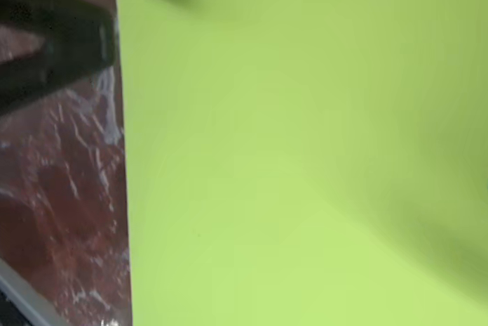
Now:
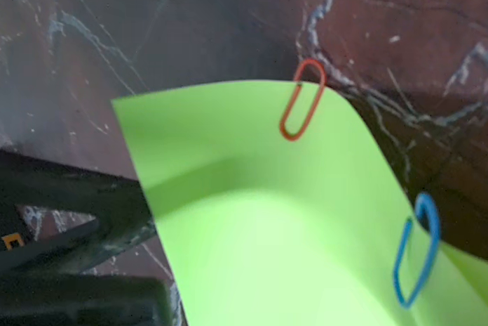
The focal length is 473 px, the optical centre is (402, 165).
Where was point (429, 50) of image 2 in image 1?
out of view
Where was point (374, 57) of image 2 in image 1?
out of view
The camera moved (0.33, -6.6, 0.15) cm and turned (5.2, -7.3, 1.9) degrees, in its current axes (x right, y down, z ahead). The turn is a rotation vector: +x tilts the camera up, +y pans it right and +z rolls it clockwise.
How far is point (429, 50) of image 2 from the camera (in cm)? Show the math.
Same point in image 1: out of view, so can't triangulate
Estimated depth ≈ 9.6 cm
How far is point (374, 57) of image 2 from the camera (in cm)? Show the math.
Same point in image 1: out of view, so can't triangulate
Estimated depth ≈ 10.4 cm
